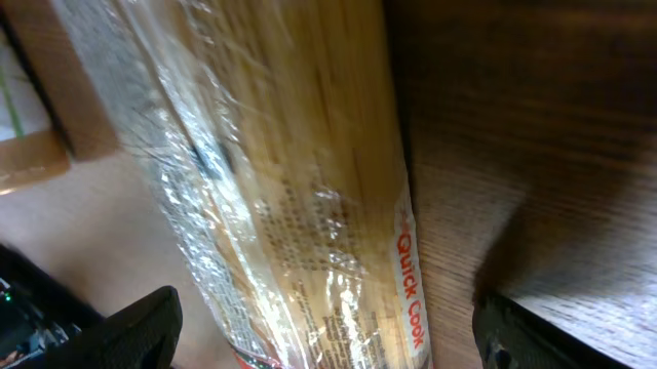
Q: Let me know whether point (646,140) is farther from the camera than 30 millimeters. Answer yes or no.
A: yes
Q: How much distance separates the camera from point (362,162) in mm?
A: 72
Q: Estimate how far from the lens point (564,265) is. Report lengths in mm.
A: 80
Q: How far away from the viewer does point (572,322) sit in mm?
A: 86
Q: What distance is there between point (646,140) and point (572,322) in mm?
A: 51
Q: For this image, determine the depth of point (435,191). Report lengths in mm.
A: 88
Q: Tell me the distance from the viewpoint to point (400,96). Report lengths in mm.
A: 81
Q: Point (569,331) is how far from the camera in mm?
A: 88
